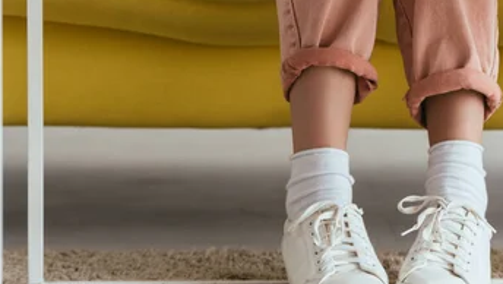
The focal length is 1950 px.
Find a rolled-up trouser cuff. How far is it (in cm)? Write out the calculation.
Pixel: (329, 62)
Edge pixels: (282, 63), (376, 73)
Apparent size = √((376 − 282)² + (73 − 63)²) = 95 px
True size ≈ 10.4 cm
Depth = focal length × true size / apparent size = 1950 × 10.4 / 95 = 213.5 cm
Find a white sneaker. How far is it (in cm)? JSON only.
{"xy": [334, 264], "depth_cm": 210.9}
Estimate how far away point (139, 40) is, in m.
2.544
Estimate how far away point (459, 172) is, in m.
2.175
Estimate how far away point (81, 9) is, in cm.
247.2
